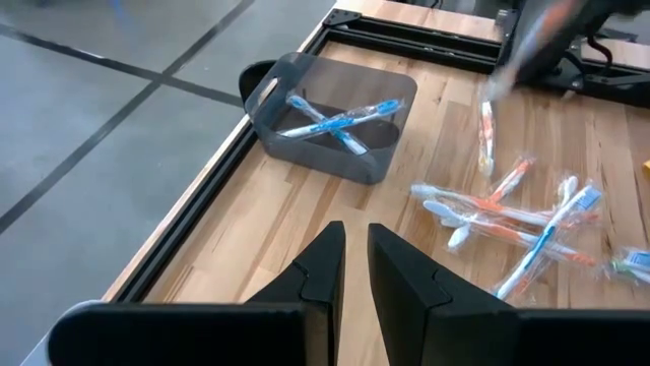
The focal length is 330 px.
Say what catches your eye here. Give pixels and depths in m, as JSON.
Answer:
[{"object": "grey bin", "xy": [335, 117], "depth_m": 0.452}]

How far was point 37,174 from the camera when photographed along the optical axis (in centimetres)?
155.9

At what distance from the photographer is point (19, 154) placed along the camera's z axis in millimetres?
1642

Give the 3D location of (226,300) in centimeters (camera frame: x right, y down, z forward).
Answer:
(-10.6, 12.2, 34.9)

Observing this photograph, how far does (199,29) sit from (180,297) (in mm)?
2398

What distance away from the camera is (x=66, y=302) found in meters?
1.205

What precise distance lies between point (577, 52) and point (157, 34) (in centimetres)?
249.7

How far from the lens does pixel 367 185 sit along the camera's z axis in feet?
1.412

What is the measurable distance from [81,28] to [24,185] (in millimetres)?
1425

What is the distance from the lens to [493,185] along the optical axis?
426mm

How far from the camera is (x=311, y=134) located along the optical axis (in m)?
0.454

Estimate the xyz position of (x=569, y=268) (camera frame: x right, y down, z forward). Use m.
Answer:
(0.267, 0.091, 0.358)

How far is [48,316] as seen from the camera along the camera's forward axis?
1.175 metres

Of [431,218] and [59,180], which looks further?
[59,180]

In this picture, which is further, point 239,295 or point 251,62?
point 251,62

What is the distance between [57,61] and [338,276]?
2.803 meters

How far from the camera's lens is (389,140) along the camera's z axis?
0.455 m

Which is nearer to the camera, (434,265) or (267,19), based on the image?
(434,265)
